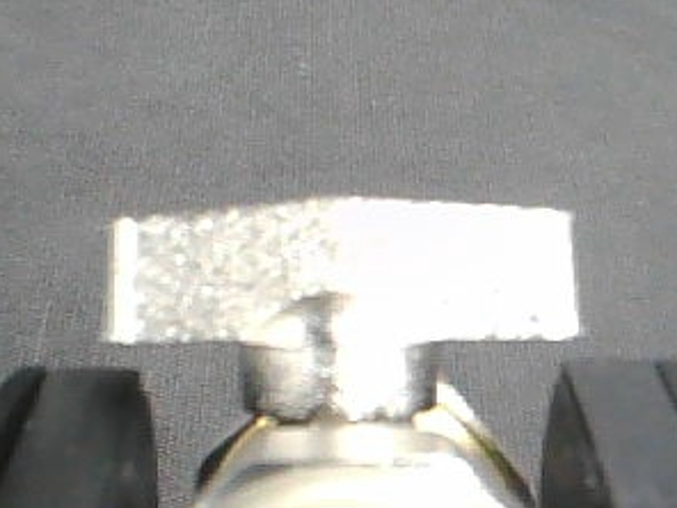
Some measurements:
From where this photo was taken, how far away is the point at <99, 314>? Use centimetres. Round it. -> 40
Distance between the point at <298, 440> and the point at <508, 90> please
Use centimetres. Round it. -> 45
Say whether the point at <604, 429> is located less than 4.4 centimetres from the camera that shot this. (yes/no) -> no
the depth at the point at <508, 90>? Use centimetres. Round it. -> 53
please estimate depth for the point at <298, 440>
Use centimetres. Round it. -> 10
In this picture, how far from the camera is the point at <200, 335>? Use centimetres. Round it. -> 10
